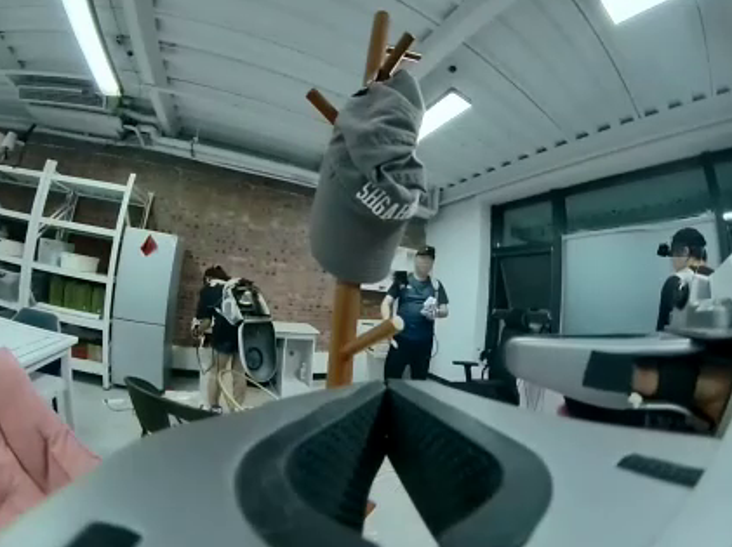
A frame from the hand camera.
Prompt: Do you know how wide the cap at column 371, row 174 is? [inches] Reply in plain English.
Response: The cap at column 371, row 174 has a width of 4.9 in.

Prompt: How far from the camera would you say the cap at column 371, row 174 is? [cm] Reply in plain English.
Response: The camera sees the cap at column 371, row 174 at a depth of 23.9 cm.

